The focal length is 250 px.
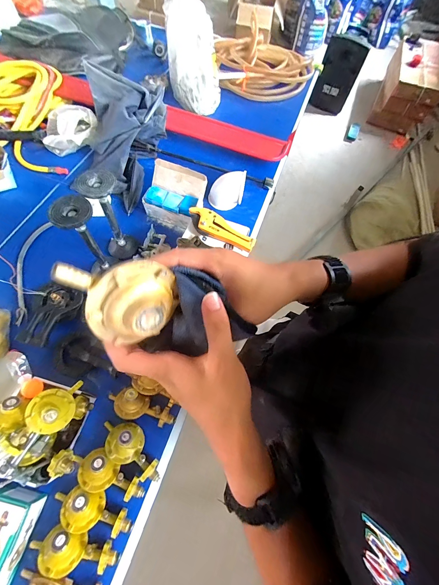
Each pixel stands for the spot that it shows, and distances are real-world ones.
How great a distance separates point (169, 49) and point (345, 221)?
1.499 metres

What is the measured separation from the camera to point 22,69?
117.5 centimetres

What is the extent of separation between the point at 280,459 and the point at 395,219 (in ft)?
6.762

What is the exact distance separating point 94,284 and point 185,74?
137.0 cm

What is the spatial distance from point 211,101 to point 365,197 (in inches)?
52.21

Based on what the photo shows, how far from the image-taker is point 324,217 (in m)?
2.015

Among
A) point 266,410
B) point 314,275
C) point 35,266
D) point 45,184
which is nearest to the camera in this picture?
point 314,275

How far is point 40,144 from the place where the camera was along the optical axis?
1062 mm

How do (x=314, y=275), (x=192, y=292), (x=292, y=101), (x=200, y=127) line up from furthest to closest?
1. (x=292, y=101)
2. (x=200, y=127)
3. (x=314, y=275)
4. (x=192, y=292)

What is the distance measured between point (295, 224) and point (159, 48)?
1.404 m

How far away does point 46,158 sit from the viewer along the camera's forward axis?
1.110 metres

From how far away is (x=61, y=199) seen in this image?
591mm

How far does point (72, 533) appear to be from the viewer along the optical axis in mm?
509

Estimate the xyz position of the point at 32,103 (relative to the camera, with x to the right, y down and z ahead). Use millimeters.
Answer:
(-788, -798, 1075)

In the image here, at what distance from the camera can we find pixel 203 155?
42.62 inches

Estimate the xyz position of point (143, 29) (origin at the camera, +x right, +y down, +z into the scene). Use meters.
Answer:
(-0.474, -1.646, 1.593)

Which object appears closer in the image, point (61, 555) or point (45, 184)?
point (61, 555)

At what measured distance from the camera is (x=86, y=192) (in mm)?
612

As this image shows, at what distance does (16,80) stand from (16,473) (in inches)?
65.51

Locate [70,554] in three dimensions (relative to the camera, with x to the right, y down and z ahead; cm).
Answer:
(-29.2, 51.5, 50.1)

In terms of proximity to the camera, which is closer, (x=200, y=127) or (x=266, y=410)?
(x=266, y=410)

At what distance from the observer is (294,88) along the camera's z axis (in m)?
1.428

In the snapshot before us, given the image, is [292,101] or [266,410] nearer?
[266,410]
